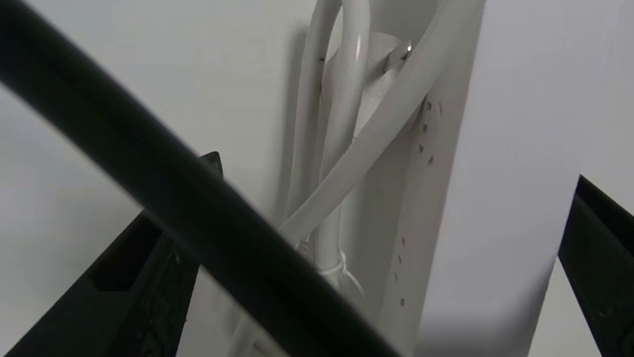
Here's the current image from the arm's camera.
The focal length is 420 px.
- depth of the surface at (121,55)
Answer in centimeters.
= 13.9
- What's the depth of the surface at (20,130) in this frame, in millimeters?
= 149
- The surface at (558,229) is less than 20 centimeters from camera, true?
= yes
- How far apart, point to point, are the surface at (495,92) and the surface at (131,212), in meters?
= 0.130
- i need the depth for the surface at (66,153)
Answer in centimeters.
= 15.0
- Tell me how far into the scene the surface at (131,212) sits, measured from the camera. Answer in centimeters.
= 15.5
